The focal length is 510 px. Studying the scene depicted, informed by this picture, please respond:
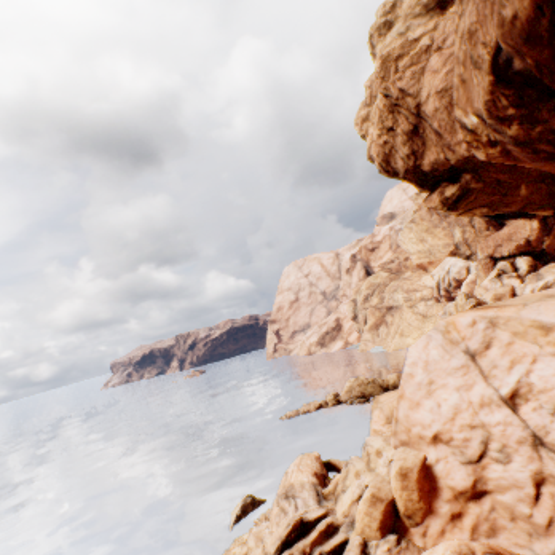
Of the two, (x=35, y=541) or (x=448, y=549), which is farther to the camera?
(x=35, y=541)

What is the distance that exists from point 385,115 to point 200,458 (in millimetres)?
38387

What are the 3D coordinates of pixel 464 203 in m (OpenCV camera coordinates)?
(16.32, -6.26, 47.09)

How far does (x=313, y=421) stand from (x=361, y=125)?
104 feet

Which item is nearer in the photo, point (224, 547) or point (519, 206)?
point (224, 547)

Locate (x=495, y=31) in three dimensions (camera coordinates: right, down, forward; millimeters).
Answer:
(4717, -5339, 12084)

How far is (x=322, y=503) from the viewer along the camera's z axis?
2039 cm

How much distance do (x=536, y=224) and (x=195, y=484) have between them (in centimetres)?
6293

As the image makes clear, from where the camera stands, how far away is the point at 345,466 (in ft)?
66.7

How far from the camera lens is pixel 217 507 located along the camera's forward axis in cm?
3629

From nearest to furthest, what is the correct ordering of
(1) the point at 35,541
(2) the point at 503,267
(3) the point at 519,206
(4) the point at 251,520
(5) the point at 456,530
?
(5) the point at 456,530
(4) the point at 251,520
(1) the point at 35,541
(3) the point at 519,206
(2) the point at 503,267

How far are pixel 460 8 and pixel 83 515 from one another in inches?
1785

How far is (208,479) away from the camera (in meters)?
44.2

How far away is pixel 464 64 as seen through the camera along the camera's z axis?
50.4 feet

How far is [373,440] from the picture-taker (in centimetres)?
1943

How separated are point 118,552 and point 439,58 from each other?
1735 inches

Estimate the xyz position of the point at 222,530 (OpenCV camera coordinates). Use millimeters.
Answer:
(-3689, 16617, 31899)

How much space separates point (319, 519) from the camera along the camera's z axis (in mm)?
18403

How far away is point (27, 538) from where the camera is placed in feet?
132

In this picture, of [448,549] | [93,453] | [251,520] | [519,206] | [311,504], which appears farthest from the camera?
[93,453]

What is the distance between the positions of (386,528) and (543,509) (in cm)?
484

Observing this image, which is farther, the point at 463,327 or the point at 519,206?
the point at 519,206

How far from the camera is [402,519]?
659 inches
